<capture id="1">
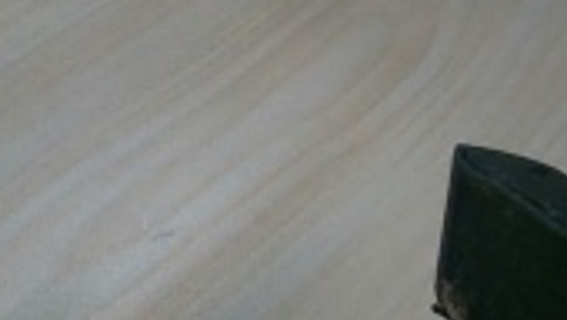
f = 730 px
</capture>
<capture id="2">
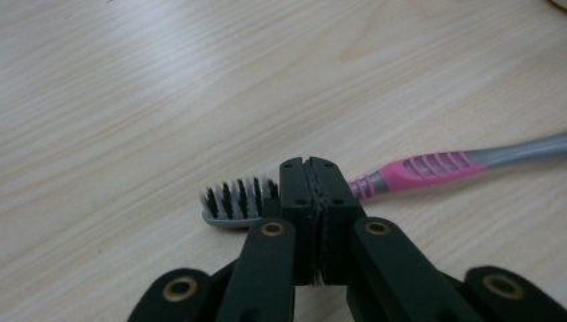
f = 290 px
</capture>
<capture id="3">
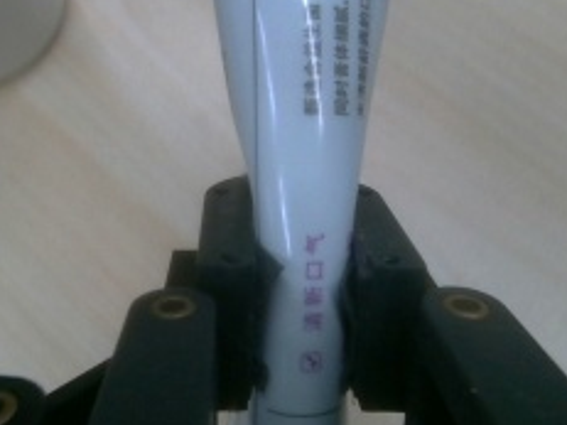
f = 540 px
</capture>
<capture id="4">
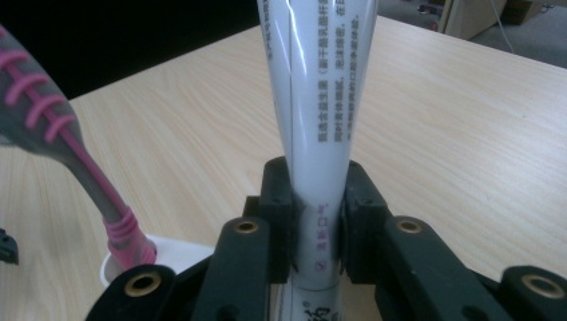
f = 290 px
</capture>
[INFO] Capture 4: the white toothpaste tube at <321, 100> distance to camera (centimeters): 7.1
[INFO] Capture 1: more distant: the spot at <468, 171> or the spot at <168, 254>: spot at <168, 254>
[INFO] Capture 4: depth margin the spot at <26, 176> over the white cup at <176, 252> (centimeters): 7.9
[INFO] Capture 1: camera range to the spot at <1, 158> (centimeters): 13.6
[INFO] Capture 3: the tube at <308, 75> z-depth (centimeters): 7.0
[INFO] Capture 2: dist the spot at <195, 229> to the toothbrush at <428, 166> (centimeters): 10.2
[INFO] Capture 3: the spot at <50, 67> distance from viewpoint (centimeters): 20.0
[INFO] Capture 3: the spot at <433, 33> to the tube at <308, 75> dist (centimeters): 15.3
